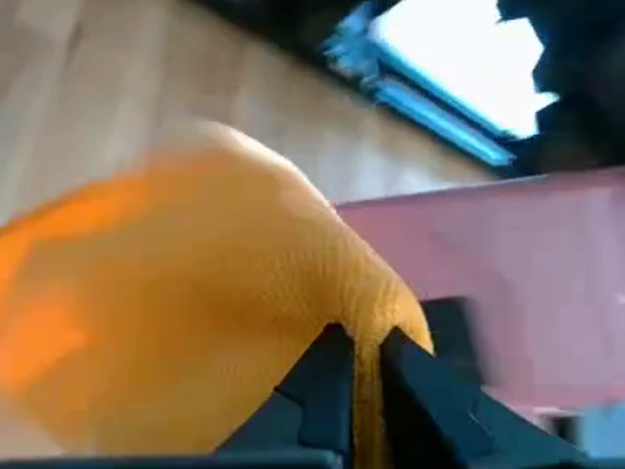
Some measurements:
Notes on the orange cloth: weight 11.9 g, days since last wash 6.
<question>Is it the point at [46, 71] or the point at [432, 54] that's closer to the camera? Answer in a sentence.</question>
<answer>Of the point at [432, 54] and the point at [46, 71], the one nearer the lens is the point at [46, 71].</answer>
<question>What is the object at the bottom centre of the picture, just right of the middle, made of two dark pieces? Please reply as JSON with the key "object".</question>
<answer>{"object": "gripper jaws"}</answer>
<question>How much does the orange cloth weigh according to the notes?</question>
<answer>11.9 g</answer>
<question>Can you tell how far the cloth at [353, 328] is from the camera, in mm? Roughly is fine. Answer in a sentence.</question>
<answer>The photo places the cloth at [353, 328] at a depth of 96 millimeters.</answer>
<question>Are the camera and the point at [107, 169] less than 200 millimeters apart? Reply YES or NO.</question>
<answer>NO</answer>
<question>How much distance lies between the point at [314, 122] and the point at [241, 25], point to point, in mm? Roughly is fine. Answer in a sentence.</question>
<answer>The estimated distance from the point at [241, 25] to the point at [314, 122] is 103 millimeters.</answer>
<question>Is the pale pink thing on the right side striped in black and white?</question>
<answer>No, it is a plain pale pink without black and white stripes.</answer>
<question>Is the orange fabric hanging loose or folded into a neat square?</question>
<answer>It is hanging loose, pinched at one end and spreading out to the left.</answer>
